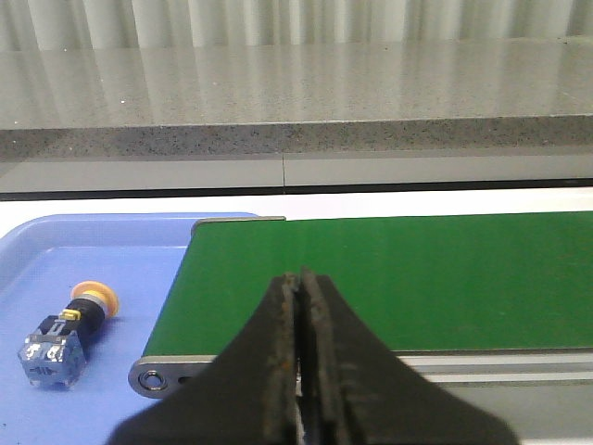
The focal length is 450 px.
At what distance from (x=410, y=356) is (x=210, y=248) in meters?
0.169

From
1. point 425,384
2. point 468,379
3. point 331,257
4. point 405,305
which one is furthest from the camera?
point 331,257

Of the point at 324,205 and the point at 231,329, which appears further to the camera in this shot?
the point at 324,205

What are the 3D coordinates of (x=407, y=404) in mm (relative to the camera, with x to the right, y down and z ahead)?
(15, 28, 63)

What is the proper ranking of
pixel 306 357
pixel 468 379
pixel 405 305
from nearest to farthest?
pixel 306 357
pixel 468 379
pixel 405 305

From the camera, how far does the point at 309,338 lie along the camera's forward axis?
9.6 centimetres

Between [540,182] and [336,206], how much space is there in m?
0.262

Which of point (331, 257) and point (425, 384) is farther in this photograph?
point (331, 257)

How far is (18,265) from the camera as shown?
1.439ft

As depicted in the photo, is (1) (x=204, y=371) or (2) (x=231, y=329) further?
(2) (x=231, y=329)

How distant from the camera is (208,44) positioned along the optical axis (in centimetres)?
99.6

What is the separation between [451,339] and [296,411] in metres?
0.209

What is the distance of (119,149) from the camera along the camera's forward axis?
55.8 cm

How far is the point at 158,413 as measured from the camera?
61 millimetres

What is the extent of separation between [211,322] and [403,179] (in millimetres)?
366

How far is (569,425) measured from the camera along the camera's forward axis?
27.5cm

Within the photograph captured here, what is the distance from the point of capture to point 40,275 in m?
0.437

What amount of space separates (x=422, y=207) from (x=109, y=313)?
1.144 ft

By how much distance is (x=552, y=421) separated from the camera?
0.273 m

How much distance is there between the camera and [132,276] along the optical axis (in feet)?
1.412

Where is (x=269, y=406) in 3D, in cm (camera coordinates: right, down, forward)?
(-0.4, 2.8, 6.3)

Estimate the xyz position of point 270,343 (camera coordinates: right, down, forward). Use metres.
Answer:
(-0.005, 0.026, 0.083)

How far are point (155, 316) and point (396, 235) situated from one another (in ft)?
0.685
